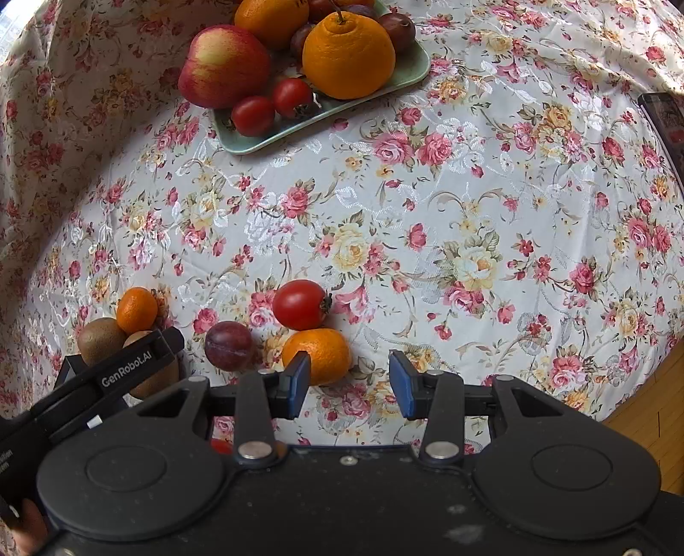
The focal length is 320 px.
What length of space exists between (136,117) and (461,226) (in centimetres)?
33.3

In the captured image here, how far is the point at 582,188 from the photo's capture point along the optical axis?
0.609ft

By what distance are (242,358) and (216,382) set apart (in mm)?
48

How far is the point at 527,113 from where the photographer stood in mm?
194

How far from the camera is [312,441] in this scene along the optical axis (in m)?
0.205

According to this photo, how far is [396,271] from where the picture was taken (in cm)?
20.5

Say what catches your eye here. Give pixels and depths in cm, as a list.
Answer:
- small orange mandarin (320, 353): 17.1 cm
- pale green rectangular tray (410, 70): 20.8 cm

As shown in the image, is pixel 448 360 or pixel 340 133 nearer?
pixel 448 360

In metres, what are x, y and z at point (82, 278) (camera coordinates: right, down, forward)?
(-0.286, -0.002, 0.250)

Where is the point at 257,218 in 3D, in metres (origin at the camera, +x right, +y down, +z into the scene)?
(-0.068, -0.045, 0.222)

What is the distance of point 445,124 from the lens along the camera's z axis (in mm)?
206

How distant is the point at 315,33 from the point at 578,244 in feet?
0.768

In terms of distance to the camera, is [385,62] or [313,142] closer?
[385,62]

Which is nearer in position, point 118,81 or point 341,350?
point 341,350

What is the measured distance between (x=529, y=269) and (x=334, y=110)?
0.177m

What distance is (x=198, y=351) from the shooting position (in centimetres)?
22.2

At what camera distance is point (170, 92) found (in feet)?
0.808

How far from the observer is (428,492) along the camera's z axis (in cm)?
4.5
